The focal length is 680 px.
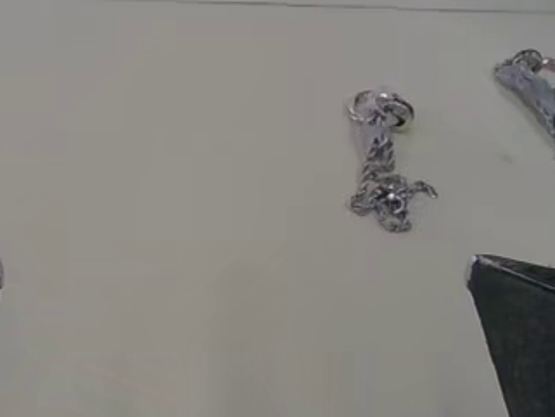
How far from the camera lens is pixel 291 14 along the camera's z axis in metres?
0.287

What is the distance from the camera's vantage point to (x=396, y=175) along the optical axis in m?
0.219

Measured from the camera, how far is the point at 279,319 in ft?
0.576

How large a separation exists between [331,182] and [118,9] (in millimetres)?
130

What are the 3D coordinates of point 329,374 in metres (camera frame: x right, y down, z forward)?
(0.012, 0.040, 0.165)

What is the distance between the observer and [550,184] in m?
0.226

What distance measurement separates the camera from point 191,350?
0.545ft

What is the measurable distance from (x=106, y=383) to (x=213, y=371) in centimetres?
2.6

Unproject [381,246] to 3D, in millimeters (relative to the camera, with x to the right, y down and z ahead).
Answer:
(29, 11, 199)

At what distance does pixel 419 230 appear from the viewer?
0.205m

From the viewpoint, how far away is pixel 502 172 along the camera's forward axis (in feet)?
0.749

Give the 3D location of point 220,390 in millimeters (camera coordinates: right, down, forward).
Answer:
(-14, 43, 159)

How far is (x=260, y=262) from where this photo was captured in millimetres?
190

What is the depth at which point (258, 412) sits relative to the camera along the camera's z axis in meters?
0.156

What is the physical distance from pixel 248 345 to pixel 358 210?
0.196 feet
